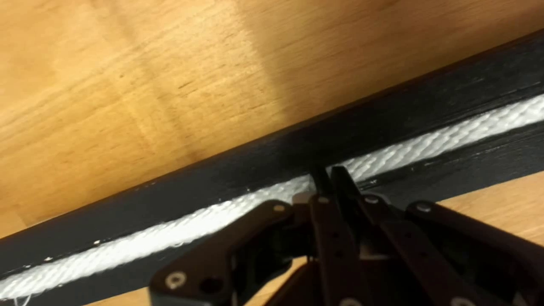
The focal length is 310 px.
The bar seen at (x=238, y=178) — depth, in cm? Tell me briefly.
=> The bar seen at (x=238, y=178) lies at roughly 18.3 cm from the camera.
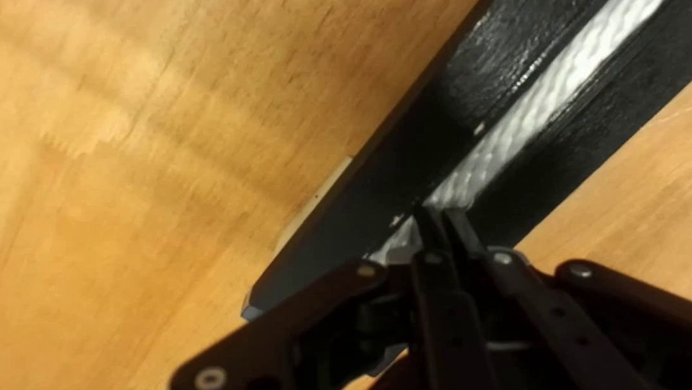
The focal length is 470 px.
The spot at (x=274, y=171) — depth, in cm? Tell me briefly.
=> The spot at (x=274, y=171) lies at roughly 22.2 cm from the camera.
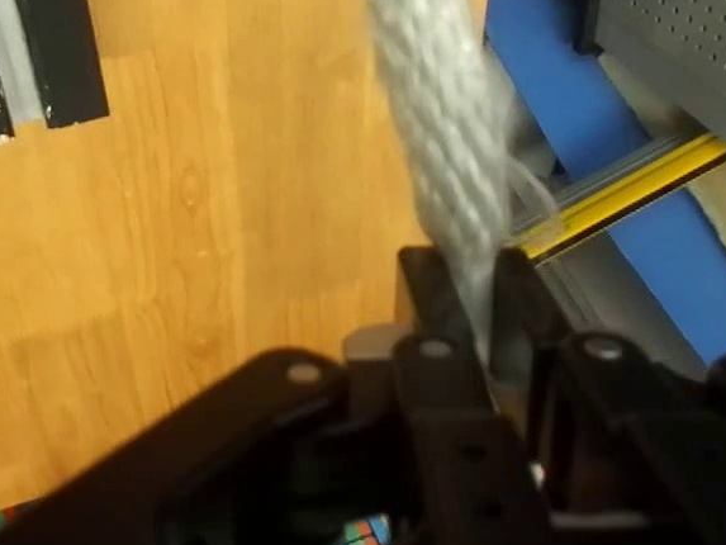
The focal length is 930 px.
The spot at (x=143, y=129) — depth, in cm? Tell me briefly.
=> The spot at (x=143, y=129) lies at roughly 46.8 cm from the camera.
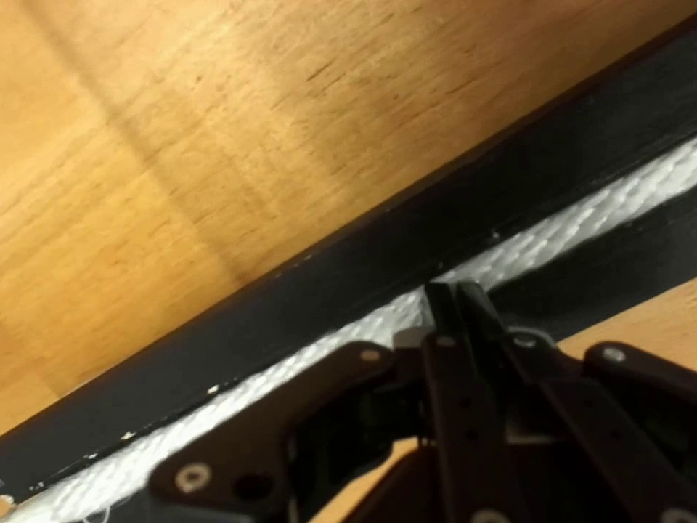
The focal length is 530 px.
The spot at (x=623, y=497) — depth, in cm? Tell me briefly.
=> The spot at (x=623, y=497) lies at roughly 7.3 cm from the camera.
